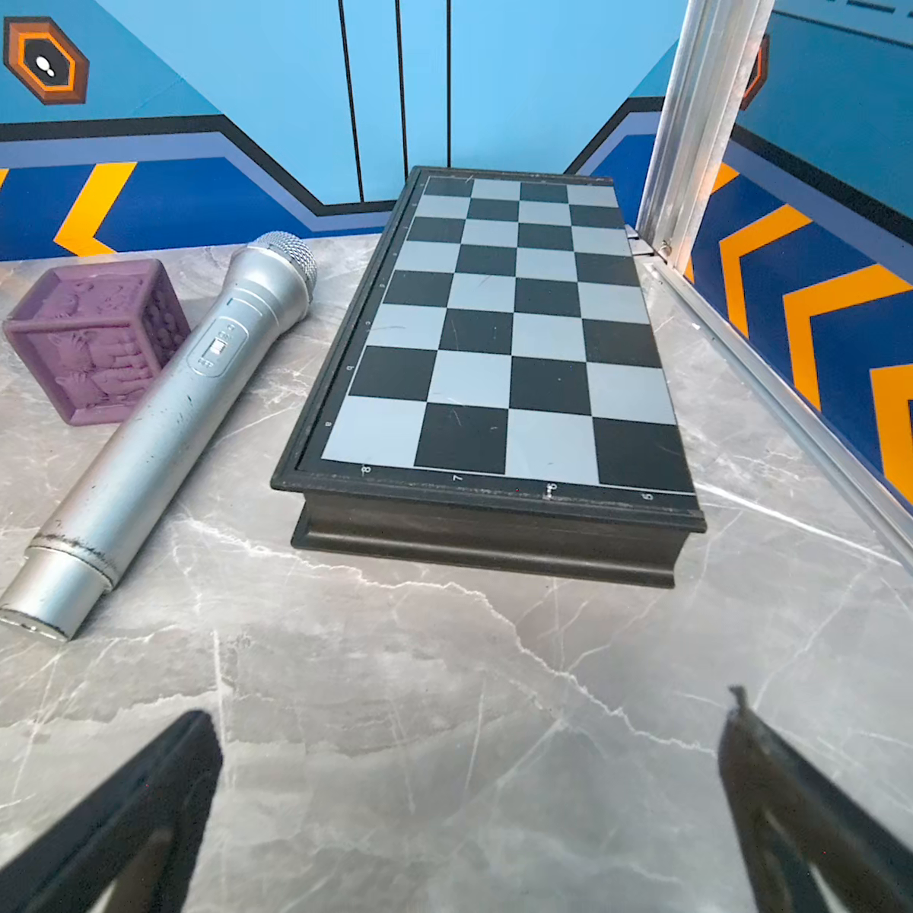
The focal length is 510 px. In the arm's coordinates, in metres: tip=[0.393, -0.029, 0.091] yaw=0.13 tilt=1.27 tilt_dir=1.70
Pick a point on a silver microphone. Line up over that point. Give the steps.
Silver microphone: at (169, 427)
Spot straight below the gripper: (463, 839)
Error right in the image ≈ -0.129 m
Error up in the image ≈ 0.130 m
Image right, in the arm's axes = (cos(yaw), sin(yaw)) = (cos(0.13), sin(0.13)) = (0.992, 0.130)
Image up, in the arm's axes = (-sin(yaw), cos(yaw)) = (-0.130, 0.992)
Move = error right × image right + error up × image up = -0.129 × (0.992, 0.130) + 0.130 × (-0.130, 0.992) = (-0.145, 0.112) m
New position = tip + move = (0.393, -0.029) + (-0.145, 0.112) = (0.248, 0.083) m
Distance to move = √((-0.145)² + 0.112²) = 0.183 m
Lined up before moving (within 0.02 m)? 0.183 ≥ 0.02, so no
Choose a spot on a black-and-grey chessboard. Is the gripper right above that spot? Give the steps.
Black-and-grey chessboard: at (507, 332)
Spot straight below the gripper: (463, 839)
Error right in the image ≈ 0.020 m
Error up in the image ≈ 0.188 m
Image right, in the arm's axes = (cos(yaw), sin(yaw)) = (cos(0.13), sin(0.13)) = (0.992, 0.130)
Image up, in the arm's axes = (-sin(yaw), cos(yaw)) = (-0.130, 0.992)
Move = error right × image right + error up × image up = 0.020 × (0.992, 0.130) + 0.188 × (-0.130, 0.992) = (-0.005, 0.189) m
New position = tip + move = (0.393, -0.029) + (-0.005, 0.189) = (0.388, 0.160) m
Distance to move = √((-0.005)² + 0.189²) = 0.189 m
Lined up (within 0.02 m)? 0.189 ≥ 0.02, so no
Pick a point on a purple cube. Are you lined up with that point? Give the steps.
Purple cube: at (97, 348)
Spot straight below the gripper: (463, 839)
Error right in the image ≈ -0.172 m
Error up in the image ≈ 0.165 m
Image right, in the arm's axes = (cos(yaw), sin(yaw)) = (cos(0.13), sin(0.13)) = (0.992, 0.130)
Image up, in the arm's axes = (-sin(yaw), cos(yaw)) = (-0.130, 0.992)
Move = error right × image right + error up × image up = -0.172 × (0.992, 0.130) + 0.165 × (-0.130, 0.992) = (-0.192, 0.141) m
New position = tip + move = (0.393, -0.029) + (-0.192, 0.141) = (0.201, 0.112) m
Distance to move = √((-0.192)² + 0.141²) = 0.238 m
Lined up (within 0.02 m)? 0.238 ≥ 0.02, so no
